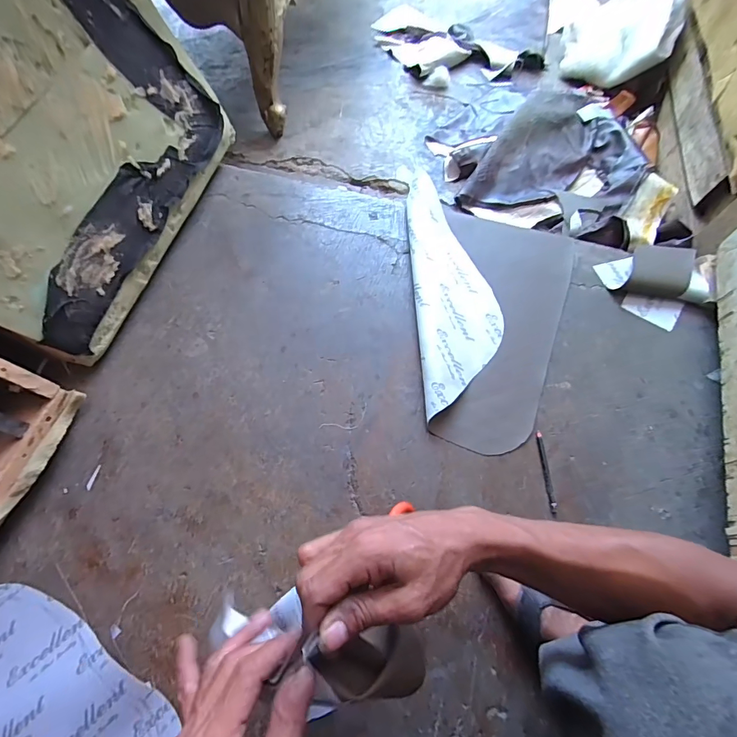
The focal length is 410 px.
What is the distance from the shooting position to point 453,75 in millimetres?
1204

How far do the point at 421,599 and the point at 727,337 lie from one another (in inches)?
25.90

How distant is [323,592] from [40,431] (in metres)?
0.559

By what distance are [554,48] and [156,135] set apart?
3.832 ft

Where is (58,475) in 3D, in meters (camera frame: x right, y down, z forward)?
(-0.462, 0.160, 0.580)

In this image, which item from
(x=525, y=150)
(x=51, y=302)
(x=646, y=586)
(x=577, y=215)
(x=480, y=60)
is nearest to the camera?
(x=646, y=586)

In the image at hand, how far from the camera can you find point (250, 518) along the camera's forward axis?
0.570m

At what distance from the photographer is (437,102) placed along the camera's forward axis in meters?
1.158

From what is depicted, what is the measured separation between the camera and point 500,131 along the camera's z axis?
3.361ft

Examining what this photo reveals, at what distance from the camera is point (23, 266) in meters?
0.548

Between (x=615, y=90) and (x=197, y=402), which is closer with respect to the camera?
(x=197, y=402)

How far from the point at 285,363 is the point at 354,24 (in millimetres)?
1224

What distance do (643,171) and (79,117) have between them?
3.454ft

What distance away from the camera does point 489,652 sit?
511mm

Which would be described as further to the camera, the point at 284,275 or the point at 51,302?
the point at 284,275

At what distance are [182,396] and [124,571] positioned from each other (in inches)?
10.26

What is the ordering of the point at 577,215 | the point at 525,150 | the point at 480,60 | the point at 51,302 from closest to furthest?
1. the point at 51,302
2. the point at 577,215
3. the point at 525,150
4. the point at 480,60

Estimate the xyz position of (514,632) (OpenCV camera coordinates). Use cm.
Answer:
(18.9, 34.4, 51.5)

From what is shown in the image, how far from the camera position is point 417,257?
736mm

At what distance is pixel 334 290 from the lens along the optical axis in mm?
737

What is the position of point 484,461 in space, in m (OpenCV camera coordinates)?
(0.175, 0.144, 0.616)

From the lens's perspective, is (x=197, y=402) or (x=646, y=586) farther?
(x=197, y=402)

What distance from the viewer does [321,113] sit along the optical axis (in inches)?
43.90
